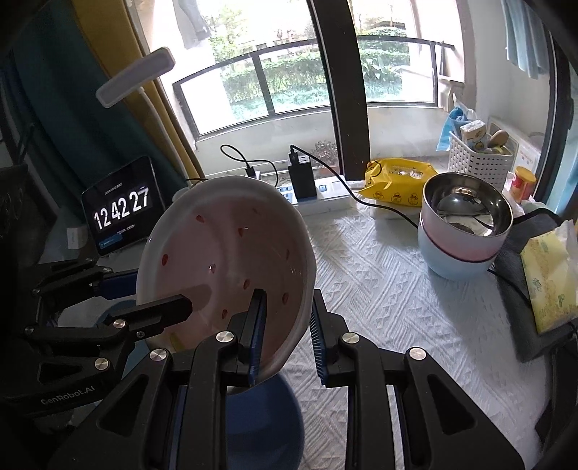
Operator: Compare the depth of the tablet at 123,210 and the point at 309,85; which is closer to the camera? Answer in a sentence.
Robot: The nearer one is the tablet at 123,210.
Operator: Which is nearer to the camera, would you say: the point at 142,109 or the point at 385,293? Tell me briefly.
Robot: Going with the point at 385,293.
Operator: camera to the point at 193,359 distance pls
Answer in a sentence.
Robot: It's about 0.066 metres away.
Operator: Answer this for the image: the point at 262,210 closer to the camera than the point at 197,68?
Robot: Yes.
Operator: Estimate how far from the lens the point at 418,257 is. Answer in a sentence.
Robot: I'd say 0.271 metres.
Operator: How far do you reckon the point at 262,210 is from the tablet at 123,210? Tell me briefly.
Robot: Approximately 0.464 metres.
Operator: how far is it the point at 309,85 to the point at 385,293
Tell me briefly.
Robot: approx 1.850 metres
